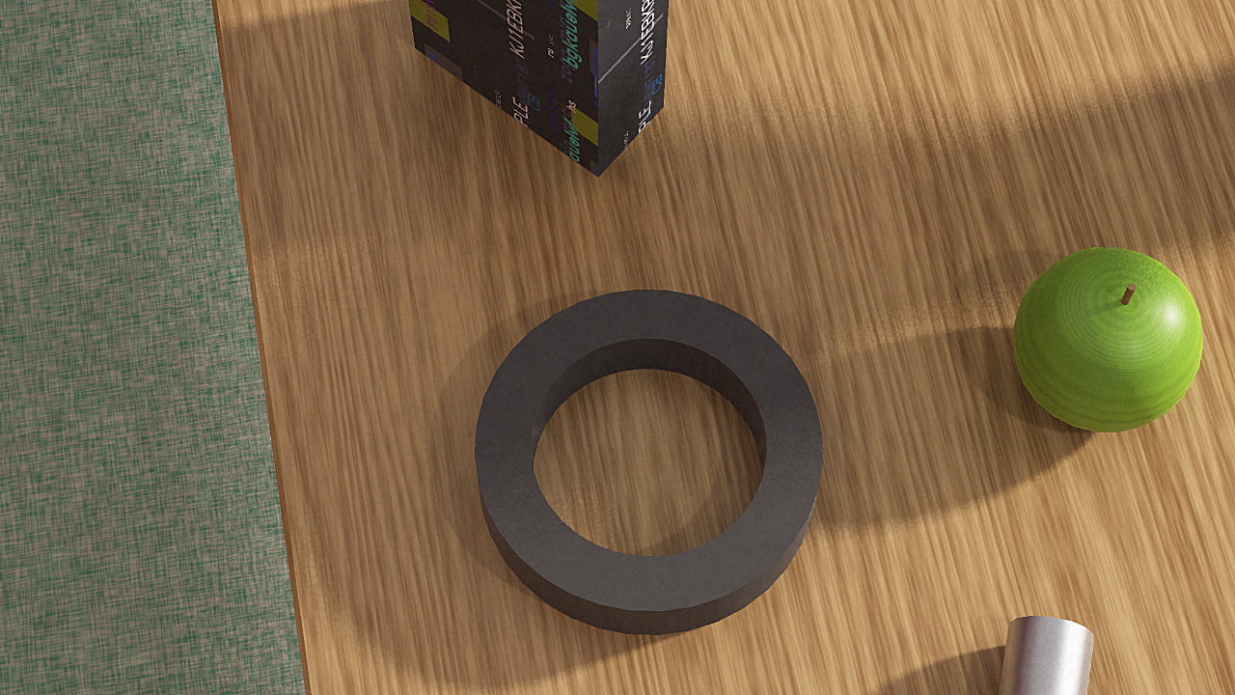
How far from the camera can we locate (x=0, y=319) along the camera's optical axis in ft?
5.058

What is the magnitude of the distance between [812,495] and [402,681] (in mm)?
143

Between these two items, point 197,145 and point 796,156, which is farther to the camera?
point 197,145

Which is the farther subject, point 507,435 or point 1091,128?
point 1091,128

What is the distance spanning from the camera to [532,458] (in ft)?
2.392

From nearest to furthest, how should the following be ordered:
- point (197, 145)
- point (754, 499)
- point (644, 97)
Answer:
1. point (754, 499)
2. point (644, 97)
3. point (197, 145)

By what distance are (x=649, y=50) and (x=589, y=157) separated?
4.8cm

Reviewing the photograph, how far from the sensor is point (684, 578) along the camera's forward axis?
0.700m

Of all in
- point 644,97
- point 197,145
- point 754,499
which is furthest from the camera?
point 197,145

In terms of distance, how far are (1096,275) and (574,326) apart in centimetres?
16.9

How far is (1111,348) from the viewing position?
703 millimetres

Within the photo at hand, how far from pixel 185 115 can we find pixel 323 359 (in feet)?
2.942

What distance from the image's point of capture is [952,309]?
768 millimetres

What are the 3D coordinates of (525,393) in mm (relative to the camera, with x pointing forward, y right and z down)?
(727, -30, 15)

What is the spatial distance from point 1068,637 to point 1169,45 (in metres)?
0.242

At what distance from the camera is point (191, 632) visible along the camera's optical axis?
1.447 metres

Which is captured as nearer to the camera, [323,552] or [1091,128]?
[323,552]

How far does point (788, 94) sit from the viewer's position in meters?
0.804

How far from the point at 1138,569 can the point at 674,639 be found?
0.502 ft

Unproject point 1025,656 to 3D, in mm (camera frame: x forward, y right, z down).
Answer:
(690, 126, 95)

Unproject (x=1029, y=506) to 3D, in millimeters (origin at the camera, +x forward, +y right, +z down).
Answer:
(737, 136, 52)

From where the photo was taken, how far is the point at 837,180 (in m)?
0.789

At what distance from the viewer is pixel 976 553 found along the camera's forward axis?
0.730 metres
